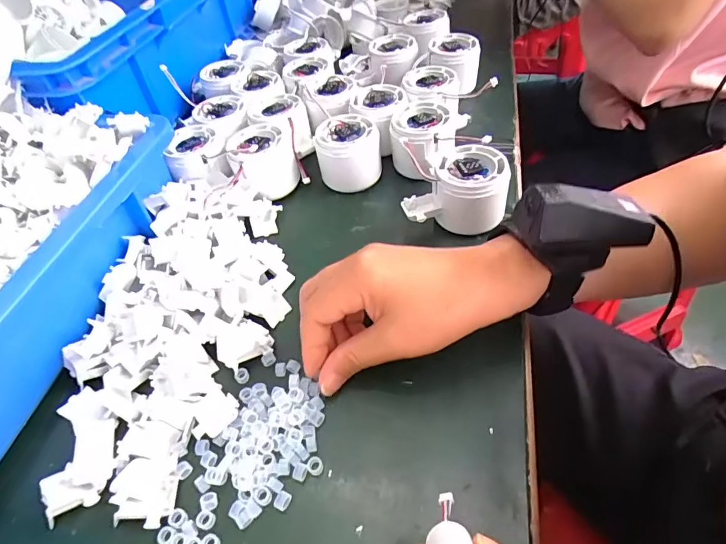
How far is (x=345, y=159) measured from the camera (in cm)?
38.7

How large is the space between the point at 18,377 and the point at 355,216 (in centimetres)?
27.2

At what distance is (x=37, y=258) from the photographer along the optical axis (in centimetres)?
29.0

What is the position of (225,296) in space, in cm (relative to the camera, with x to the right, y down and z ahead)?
(-9.7, 1.8, 31.4)

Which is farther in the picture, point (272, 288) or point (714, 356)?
point (714, 356)

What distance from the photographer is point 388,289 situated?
0.820ft

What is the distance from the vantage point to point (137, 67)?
0.448 meters

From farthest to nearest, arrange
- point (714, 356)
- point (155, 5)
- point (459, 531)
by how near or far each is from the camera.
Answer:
1. point (714, 356)
2. point (155, 5)
3. point (459, 531)

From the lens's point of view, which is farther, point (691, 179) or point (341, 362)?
point (691, 179)

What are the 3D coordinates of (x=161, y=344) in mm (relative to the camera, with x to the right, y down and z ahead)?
(-131, 47, 288)

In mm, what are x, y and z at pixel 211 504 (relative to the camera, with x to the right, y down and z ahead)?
(-83, 127, 243)

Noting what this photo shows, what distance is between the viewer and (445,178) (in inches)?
13.15

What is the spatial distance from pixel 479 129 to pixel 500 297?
26.2 centimetres

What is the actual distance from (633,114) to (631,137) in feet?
0.106

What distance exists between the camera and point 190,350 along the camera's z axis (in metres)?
0.295

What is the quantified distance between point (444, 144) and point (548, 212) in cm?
18.0

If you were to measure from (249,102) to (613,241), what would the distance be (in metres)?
0.363

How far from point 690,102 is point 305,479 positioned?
2.260 ft

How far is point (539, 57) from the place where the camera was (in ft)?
6.256

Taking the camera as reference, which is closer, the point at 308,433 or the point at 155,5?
the point at 308,433

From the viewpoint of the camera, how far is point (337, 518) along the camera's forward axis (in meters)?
0.235

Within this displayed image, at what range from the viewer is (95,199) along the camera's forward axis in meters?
0.322

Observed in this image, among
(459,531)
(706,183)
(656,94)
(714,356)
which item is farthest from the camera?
(714,356)
